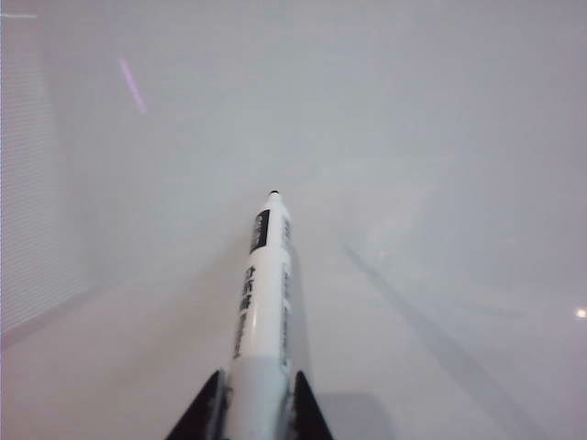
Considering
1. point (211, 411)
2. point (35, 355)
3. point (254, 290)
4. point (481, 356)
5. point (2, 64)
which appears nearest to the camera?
point (211, 411)

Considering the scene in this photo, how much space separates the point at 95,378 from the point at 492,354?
0.340m

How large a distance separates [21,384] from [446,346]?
1.505 feet

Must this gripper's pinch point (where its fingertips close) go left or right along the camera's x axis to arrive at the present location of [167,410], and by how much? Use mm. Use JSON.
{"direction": "left", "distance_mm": 97}

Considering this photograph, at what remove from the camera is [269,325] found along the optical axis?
11.1cm

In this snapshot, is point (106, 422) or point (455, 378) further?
point (106, 422)

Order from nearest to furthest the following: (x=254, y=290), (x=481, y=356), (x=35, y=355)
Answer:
1. (x=254, y=290)
2. (x=481, y=356)
3. (x=35, y=355)

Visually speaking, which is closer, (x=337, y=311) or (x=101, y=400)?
(x=337, y=311)

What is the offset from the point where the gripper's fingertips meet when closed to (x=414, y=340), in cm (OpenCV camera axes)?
(6.9, 2.6, 12.1)

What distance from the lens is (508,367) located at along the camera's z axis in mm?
198

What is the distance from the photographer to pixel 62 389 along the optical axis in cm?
41.4

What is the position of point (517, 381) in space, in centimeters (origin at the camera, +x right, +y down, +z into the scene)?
(10.3, 7.7, 19.7)

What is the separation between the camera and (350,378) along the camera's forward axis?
0.795ft

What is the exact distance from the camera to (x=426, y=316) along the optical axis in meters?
0.214

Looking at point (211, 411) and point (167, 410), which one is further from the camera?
point (167, 410)

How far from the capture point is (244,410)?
8.4 centimetres

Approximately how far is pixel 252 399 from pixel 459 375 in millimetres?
157

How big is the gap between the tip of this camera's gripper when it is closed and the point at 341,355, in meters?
0.154

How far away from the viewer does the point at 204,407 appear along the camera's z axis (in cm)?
8.3

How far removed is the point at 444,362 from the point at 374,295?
47 mm

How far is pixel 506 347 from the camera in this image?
0.648 feet

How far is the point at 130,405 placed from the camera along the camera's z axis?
36.5cm

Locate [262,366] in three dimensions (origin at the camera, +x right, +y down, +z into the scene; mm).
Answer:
(-8, 34, 97)

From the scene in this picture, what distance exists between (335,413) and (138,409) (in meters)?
0.196

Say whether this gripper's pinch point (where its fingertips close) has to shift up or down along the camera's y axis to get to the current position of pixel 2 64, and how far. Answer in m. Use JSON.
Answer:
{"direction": "up", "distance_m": 0.151}

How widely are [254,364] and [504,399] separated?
161 millimetres

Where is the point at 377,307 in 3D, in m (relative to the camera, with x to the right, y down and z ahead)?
(0.042, 0.048, 0.225)
